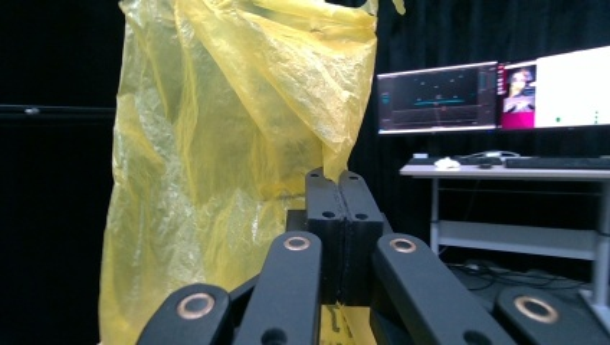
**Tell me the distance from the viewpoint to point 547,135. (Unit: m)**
1.560 meters

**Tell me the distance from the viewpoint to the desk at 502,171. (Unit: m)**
1.280 meters

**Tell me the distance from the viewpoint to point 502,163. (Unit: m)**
1.415 meters

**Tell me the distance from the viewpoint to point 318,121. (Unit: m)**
0.123 meters

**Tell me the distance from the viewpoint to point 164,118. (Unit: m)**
0.178 meters

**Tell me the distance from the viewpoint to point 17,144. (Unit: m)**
0.920 meters

